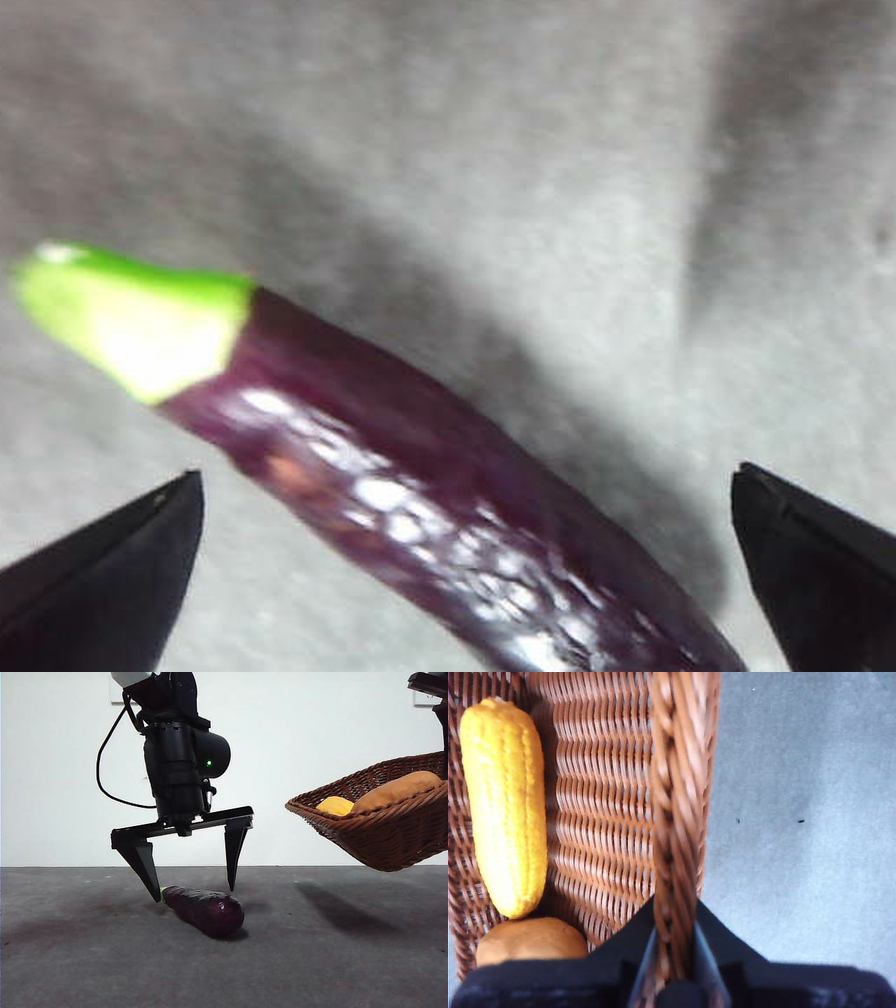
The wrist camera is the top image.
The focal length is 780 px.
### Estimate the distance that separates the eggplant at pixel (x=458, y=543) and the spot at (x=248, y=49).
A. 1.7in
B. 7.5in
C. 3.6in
C

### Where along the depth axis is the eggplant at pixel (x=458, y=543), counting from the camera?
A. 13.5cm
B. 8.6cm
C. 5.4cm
A

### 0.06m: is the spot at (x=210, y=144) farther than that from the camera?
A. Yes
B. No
A

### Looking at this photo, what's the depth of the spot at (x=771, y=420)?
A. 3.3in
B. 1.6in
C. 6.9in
C

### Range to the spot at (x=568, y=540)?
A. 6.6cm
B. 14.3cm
B

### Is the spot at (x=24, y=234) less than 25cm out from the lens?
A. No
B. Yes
B

